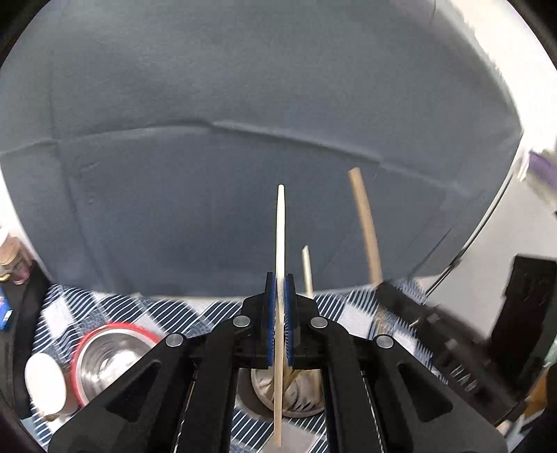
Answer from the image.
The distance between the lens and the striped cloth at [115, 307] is 298 mm.
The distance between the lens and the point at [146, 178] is 198 mm.
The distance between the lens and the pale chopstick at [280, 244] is 136 mm.
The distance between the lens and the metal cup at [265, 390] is 161 mm.
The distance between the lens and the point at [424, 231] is 391 mm.
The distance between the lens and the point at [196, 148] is 192 mm.
